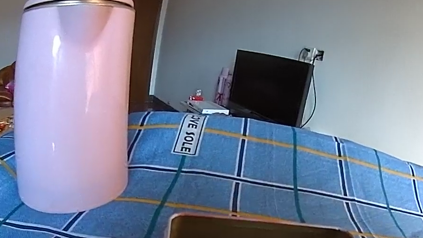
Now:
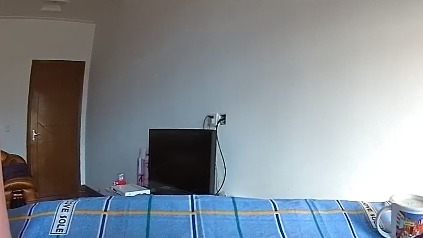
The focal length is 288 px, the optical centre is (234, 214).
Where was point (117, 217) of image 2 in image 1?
[259, 145]
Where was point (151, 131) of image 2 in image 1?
[240, 52]
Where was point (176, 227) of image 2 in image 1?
[324, 170]
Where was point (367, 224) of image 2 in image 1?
out of view
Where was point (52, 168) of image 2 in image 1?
hidden
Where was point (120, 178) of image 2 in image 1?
[198, 94]
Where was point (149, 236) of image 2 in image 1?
[297, 176]
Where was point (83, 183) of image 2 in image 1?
[152, 93]
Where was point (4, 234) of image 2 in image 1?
[122, 147]
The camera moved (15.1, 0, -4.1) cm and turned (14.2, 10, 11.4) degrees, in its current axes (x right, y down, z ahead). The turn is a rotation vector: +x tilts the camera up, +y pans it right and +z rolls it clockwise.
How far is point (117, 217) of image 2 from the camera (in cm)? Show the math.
Match in image 1: (259, 145)
Lens distortion: too large to triangulate
Depth by eye ≈ 46.0 cm
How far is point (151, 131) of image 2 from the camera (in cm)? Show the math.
Match in image 1: (240, 52)
Lens distortion: too large to triangulate
Depth by eye ≈ 213.9 cm
